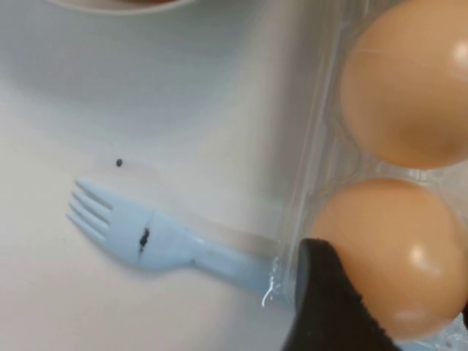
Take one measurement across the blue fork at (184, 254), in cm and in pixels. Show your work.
Physical size ≈ 9.2 cm
Edge pixels: (70, 206), (267, 290)
Apparent size = √((267 - 70)² + (290 - 206)²) = 214 px
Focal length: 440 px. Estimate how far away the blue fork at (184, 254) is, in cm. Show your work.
Depth = focal length × physical size / apparent size = 440 × 9.2 / 214 = 18.9 cm
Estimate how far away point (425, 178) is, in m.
0.152
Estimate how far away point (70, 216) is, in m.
0.197
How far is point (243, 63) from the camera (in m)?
0.165
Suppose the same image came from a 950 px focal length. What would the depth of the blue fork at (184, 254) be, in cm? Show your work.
Depth = focal length × physical size / apparent size = 950 × 9.2 / 214 = 40.8 cm
